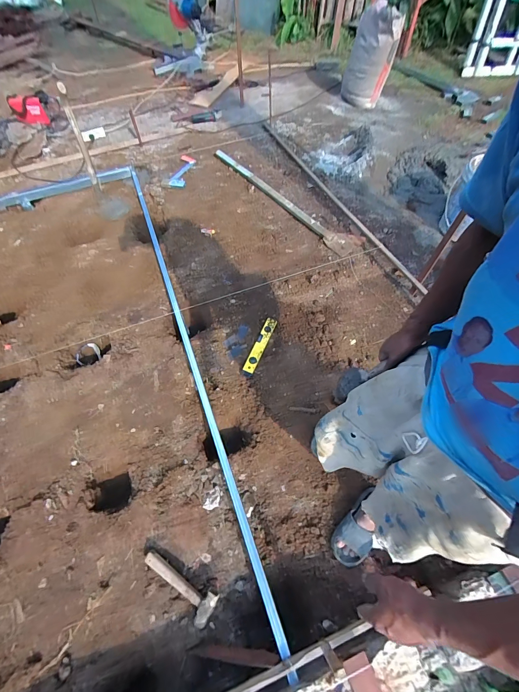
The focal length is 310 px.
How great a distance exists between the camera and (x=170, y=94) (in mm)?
2205

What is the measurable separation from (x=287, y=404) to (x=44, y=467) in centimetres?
94.4

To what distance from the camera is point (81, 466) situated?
3.840 feet

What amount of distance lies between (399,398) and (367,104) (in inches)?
90.69

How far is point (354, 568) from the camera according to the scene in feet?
3.171

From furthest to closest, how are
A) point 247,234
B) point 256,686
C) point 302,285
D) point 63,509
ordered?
point 247,234, point 302,285, point 63,509, point 256,686

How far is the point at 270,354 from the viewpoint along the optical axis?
1381 mm

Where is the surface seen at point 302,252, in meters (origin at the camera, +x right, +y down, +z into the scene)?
(0.225, -0.494, 1.652)

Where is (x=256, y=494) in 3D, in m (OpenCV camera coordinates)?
(-0.010, 0.533, 1.125)

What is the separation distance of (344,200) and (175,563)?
1900 millimetres

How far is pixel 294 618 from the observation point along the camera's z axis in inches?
37.87

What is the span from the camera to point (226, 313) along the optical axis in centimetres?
148.0

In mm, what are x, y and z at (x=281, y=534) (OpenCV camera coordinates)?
(73, 630, 1046)

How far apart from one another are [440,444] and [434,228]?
156.2 cm

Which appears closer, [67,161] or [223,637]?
[223,637]

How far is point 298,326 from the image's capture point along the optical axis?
1434 millimetres

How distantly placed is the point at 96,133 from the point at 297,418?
214.6cm

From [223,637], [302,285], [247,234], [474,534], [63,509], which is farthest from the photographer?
[247,234]

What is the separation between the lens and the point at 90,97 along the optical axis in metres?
2.125

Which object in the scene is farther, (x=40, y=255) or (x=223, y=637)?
(x=40, y=255)

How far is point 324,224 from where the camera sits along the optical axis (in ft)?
5.693

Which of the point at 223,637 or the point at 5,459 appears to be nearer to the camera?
the point at 223,637

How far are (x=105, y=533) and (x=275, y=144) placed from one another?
2247 mm
